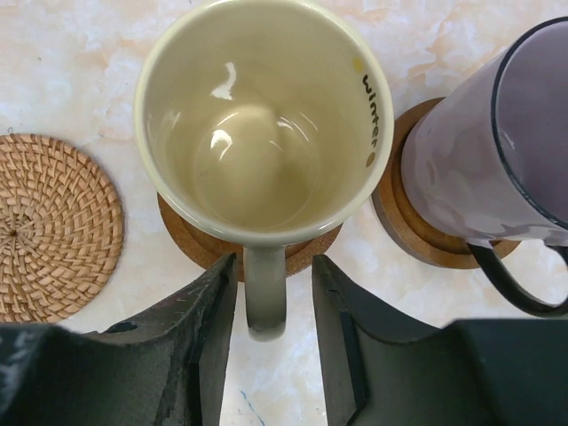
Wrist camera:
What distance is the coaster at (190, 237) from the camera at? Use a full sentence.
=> The coaster at (190, 237) lies at roughly 0.188 meters from the camera.
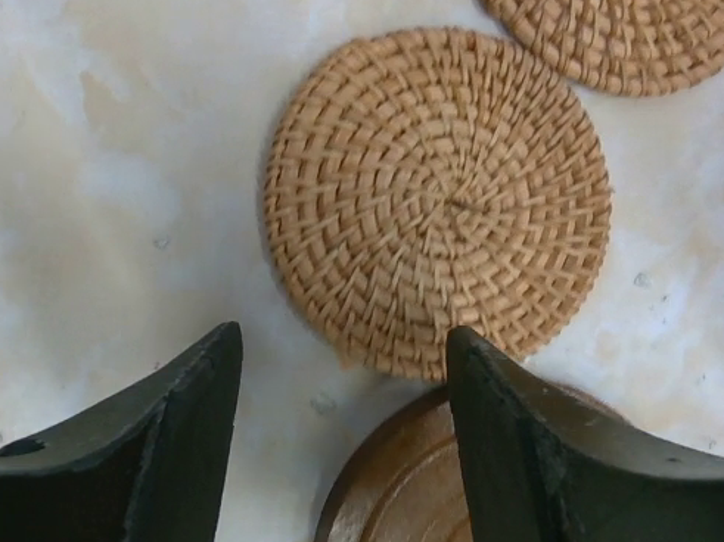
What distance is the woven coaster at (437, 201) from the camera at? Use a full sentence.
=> The woven coaster at (437, 201) lies at roughly 0.158 meters from the camera.
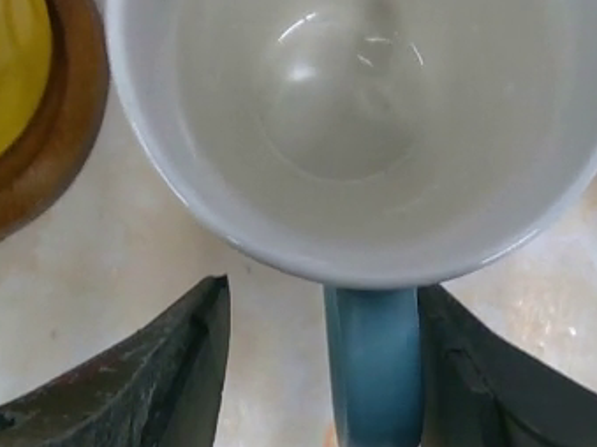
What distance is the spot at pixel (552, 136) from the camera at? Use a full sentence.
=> The spot at pixel (552, 136) lies at roughly 0.117 meters from the camera.
